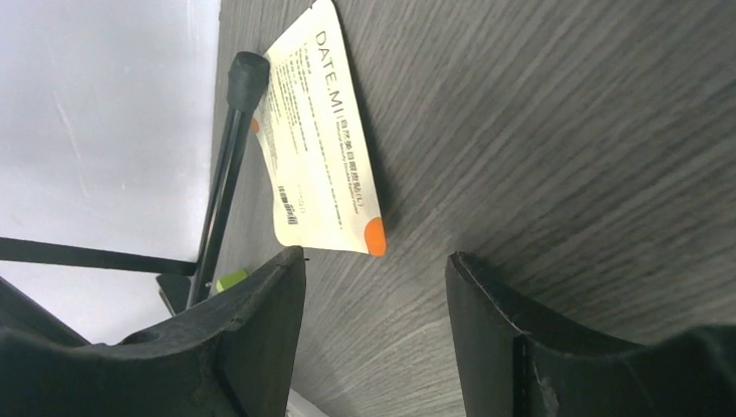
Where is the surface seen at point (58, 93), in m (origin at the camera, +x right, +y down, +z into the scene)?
(-0.194, -0.072, 0.277)

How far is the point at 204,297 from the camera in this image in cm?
30.5

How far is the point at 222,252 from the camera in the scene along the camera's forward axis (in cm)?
44.4

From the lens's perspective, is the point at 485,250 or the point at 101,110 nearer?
the point at 485,250

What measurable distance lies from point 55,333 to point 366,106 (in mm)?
181

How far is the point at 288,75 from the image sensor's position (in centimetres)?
19.5

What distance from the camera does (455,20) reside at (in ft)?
0.380

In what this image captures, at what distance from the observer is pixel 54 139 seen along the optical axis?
0.304 metres

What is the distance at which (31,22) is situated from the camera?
23.1 centimetres

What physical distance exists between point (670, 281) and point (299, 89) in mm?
151

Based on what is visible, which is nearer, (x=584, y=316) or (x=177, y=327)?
(x=177, y=327)

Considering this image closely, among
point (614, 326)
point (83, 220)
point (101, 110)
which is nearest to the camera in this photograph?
point (614, 326)

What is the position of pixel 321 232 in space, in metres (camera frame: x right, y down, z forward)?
(-0.022, 0.012, 0.209)

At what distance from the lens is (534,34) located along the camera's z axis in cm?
9.9

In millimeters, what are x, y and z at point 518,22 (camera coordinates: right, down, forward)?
(36, -44, 101)

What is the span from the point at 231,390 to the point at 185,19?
266 millimetres

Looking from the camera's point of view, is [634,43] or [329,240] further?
[329,240]

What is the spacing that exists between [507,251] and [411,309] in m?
0.070

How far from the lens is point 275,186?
252mm

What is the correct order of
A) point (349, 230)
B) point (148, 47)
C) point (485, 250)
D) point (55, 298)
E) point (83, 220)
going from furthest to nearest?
point (55, 298) → point (83, 220) → point (148, 47) → point (349, 230) → point (485, 250)

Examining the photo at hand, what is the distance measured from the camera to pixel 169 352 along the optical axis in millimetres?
61

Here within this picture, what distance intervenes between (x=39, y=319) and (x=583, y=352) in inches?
8.97
